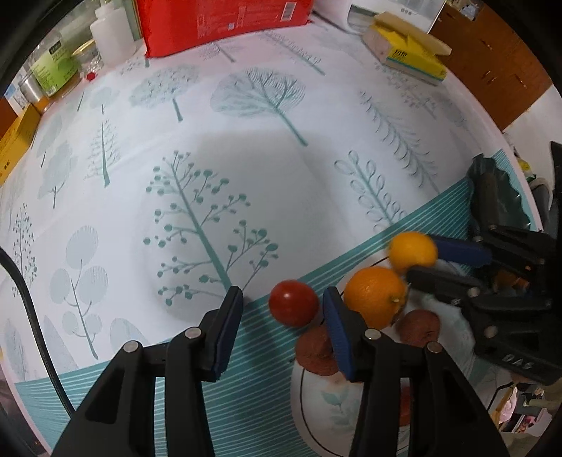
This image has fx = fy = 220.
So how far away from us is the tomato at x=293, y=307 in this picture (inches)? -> About 4 inches.
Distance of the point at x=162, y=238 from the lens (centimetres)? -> About 13 centimetres.
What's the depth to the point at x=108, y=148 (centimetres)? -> About 14 centimetres.
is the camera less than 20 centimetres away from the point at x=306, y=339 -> Yes.
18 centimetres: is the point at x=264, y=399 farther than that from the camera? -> No.
